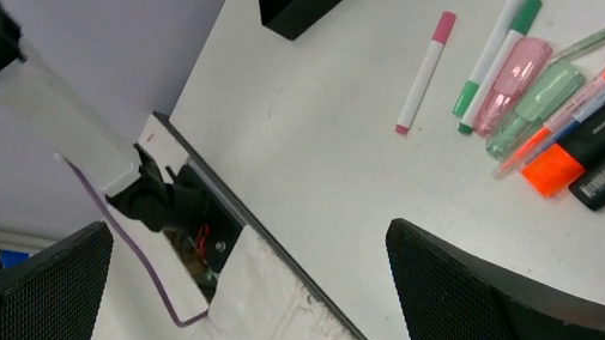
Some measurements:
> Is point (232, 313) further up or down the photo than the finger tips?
Down.
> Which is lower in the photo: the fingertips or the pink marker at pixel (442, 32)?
The fingertips.
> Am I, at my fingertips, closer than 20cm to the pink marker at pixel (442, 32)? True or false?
False.
